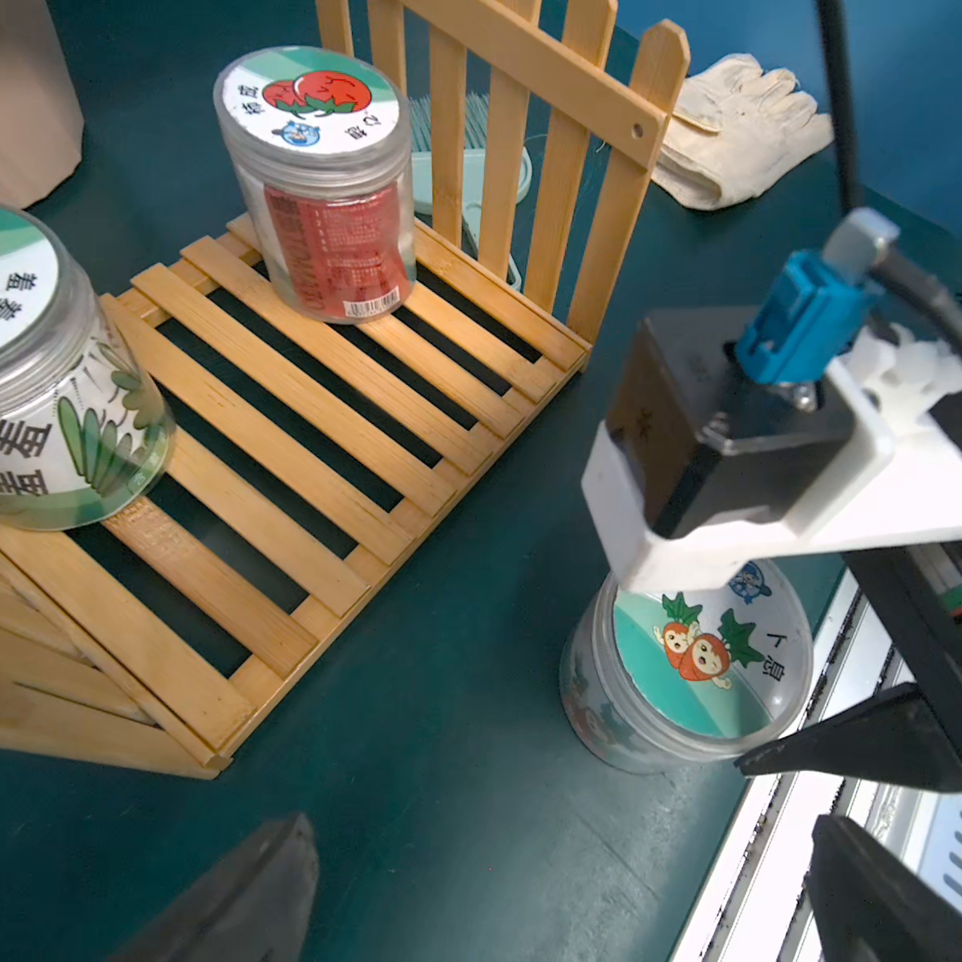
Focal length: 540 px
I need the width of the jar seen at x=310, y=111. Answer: 0.078 m
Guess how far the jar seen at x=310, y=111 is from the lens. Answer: 0.235 m
